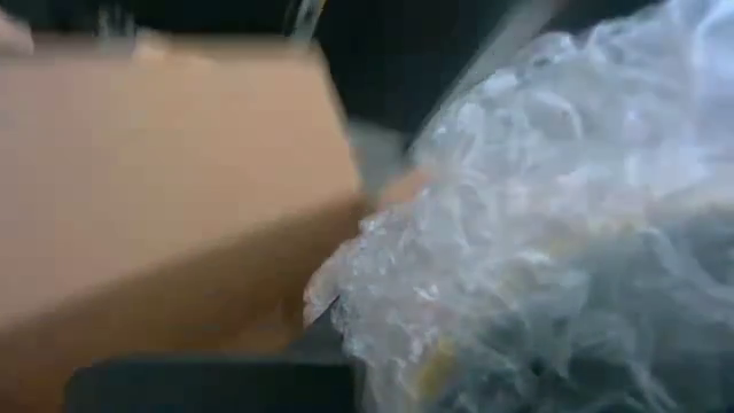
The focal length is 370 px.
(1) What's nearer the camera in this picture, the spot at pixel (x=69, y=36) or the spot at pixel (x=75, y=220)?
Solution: the spot at pixel (x=75, y=220)
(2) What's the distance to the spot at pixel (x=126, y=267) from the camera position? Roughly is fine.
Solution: approximately 191 mm
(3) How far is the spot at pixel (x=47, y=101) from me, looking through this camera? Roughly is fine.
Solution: approximately 156 mm
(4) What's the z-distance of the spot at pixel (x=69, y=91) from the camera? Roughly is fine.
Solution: approximately 160 mm
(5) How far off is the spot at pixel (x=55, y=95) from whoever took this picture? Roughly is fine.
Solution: approximately 157 mm
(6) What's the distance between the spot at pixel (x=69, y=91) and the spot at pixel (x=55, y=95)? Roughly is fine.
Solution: approximately 5 mm
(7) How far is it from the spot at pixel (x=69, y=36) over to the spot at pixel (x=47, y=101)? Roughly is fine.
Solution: approximately 455 mm
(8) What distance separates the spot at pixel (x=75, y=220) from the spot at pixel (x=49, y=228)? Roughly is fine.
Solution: approximately 10 mm
